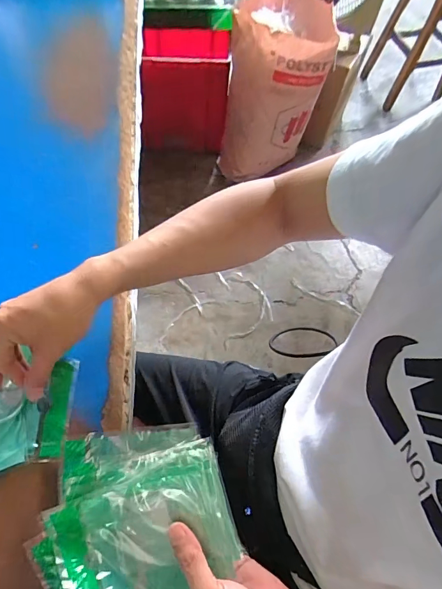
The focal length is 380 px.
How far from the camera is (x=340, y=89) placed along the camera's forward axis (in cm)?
162.3

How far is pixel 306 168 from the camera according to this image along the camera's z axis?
0.413 metres

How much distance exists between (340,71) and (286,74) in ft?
1.424

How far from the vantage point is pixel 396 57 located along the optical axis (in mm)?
1971

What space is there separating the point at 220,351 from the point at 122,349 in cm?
81.9

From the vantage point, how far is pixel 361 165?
0.344 meters

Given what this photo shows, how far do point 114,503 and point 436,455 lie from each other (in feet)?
0.828

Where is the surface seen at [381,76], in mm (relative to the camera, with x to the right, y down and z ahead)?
(721, -979, 1977)

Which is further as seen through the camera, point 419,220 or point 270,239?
point 270,239

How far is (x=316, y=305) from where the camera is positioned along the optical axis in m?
1.330

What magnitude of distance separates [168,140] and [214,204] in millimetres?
1297

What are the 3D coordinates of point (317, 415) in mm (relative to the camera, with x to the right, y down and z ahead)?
(111, 143, 435)

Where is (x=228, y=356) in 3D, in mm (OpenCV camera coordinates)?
(22, 210, 1233)

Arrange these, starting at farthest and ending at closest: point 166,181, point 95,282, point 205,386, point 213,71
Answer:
point 166,181 > point 213,71 > point 205,386 > point 95,282

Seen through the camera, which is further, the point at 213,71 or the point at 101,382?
the point at 213,71

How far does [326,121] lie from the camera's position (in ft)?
5.651

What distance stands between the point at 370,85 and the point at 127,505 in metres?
2.124

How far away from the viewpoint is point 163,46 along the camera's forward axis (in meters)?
1.411

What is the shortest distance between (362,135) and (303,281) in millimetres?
826

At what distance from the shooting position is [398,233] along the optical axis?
34.1 centimetres

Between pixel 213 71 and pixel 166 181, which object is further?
pixel 166 181

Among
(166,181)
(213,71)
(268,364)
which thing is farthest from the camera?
(166,181)

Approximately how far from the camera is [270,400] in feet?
1.631
